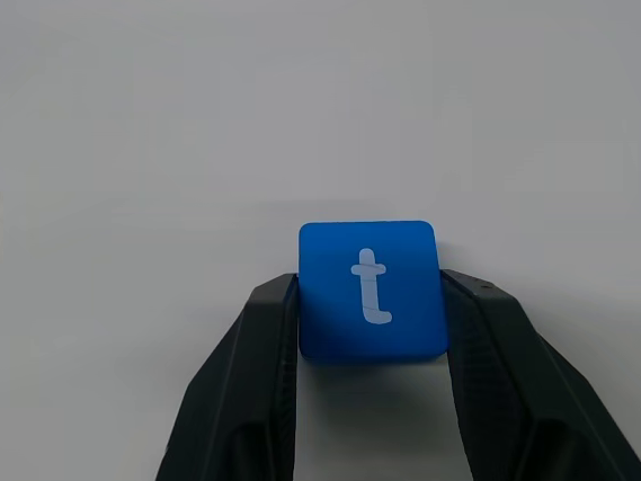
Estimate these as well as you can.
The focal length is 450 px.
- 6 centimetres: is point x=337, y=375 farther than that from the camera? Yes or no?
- yes
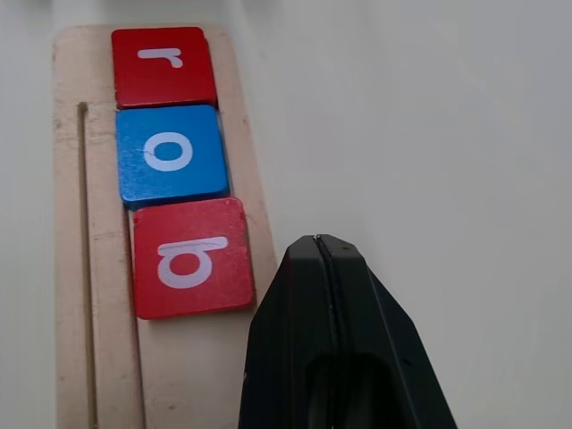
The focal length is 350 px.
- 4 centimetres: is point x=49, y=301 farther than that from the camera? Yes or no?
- yes
